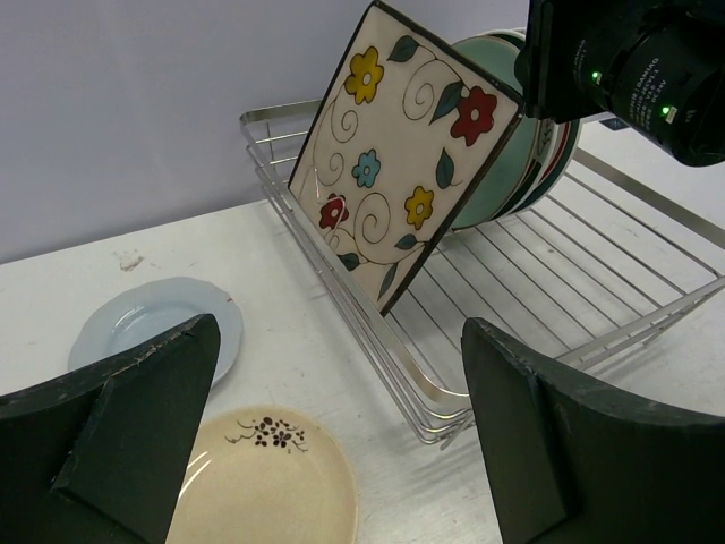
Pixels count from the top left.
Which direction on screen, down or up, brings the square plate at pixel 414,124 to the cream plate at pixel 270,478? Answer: Down
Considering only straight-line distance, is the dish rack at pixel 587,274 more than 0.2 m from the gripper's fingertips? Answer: Yes
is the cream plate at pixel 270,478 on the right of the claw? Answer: No
